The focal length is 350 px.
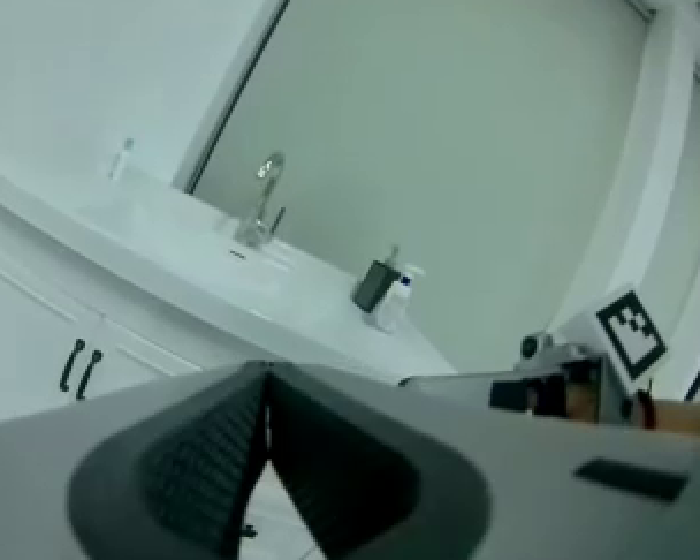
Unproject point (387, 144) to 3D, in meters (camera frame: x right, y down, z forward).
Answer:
(0.146, -0.466, 1.160)

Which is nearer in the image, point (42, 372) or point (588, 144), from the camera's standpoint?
point (42, 372)

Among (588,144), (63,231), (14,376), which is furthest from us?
(588,144)

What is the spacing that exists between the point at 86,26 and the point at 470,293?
167.0 centimetres

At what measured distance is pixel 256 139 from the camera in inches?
41.82

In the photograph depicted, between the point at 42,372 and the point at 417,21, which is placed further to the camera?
the point at 417,21

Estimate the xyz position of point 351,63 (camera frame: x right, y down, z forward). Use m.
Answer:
(0.031, -0.738, 1.053)

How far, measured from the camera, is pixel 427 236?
129.0 centimetres

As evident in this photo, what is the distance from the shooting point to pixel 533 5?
3.730ft

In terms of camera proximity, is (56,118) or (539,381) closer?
(539,381)

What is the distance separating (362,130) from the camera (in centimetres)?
112.8

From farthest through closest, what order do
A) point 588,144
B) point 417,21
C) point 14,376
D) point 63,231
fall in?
point 588,144 > point 417,21 > point 14,376 > point 63,231

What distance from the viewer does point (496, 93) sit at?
1198mm

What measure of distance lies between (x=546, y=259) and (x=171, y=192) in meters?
1.47

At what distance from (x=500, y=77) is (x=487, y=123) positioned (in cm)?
20.1

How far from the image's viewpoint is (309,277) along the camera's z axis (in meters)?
0.99

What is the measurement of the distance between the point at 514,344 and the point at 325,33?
147.6cm

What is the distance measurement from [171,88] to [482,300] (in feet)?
4.47

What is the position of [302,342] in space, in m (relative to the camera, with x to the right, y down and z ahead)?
(-0.070, 0.096, 0.537)

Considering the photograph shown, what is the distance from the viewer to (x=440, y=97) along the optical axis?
1.16 m

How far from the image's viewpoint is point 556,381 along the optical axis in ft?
0.80

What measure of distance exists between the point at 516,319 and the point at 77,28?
1974 millimetres

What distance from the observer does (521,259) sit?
4.654 feet
